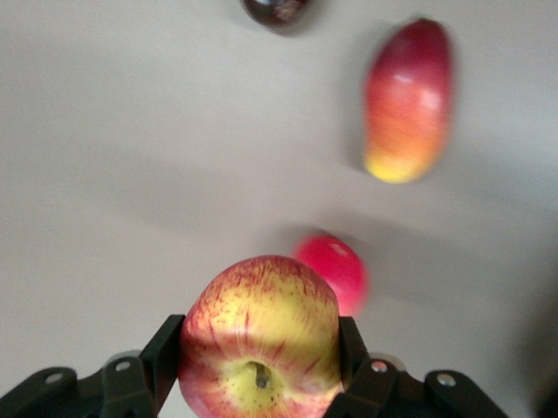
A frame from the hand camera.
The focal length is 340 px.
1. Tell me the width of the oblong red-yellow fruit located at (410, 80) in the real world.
Width-wise, the oblong red-yellow fruit located at (410, 80) comes in at 6.2 centimetres.
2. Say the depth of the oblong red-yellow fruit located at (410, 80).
The camera sees the oblong red-yellow fruit located at (410, 80) at a depth of 23.4 centimetres.
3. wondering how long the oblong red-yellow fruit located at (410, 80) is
From one end to the other, the oblong red-yellow fruit located at (410, 80) is roughly 11.7 centimetres.
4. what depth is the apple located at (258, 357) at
In camera coordinates, the apple located at (258, 357) has a depth of 13.0 centimetres.
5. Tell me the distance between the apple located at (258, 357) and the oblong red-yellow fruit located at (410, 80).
As the crow flies, the apple located at (258, 357) to the oblong red-yellow fruit located at (410, 80) is 20.6 centimetres.
